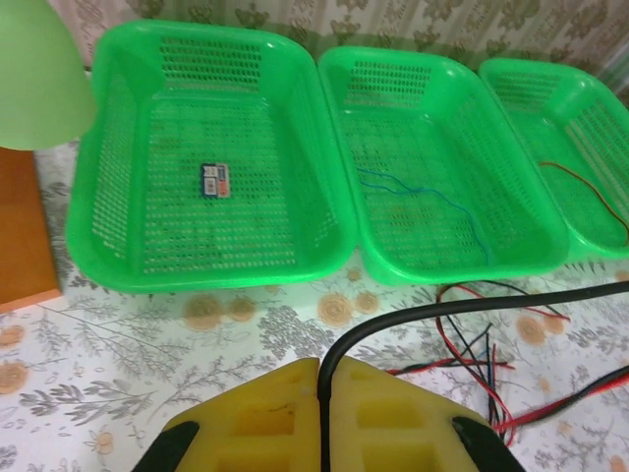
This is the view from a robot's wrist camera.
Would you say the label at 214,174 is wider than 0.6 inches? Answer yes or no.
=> yes
